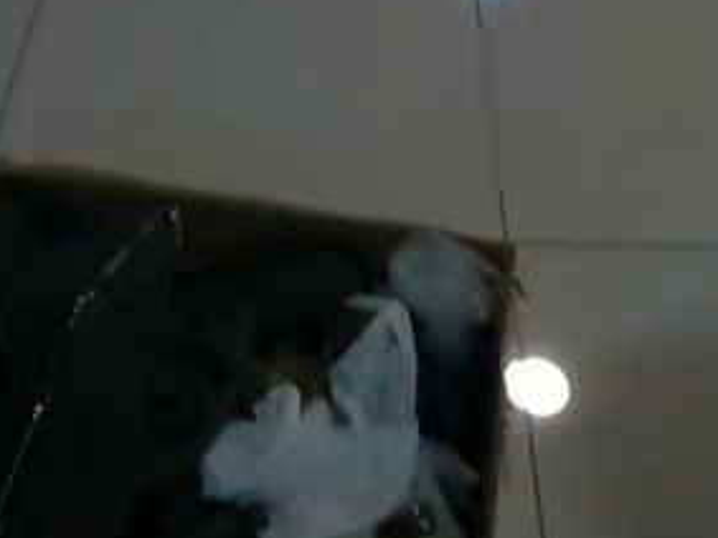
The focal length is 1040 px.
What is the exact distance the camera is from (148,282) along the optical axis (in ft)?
0.330

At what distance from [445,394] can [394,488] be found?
112mm

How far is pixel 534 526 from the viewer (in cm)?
87.7

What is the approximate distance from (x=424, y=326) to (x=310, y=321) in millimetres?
85

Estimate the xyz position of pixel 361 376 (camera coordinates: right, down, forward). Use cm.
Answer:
(0.2, 7.3, 72.8)

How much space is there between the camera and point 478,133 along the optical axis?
1.142 metres

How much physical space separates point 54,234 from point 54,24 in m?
0.478

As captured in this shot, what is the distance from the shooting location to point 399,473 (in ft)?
2.294

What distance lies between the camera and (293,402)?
2.283 ft

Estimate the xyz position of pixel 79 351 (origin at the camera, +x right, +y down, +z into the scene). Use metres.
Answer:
(-0.021, 0.006, 0.082)

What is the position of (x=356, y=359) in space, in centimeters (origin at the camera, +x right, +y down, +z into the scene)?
(-0.1, 6.1, 73.4)

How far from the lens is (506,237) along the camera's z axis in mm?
1055

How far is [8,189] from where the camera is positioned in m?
0.842

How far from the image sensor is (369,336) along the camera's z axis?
741mm

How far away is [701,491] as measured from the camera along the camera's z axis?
0.901 metres
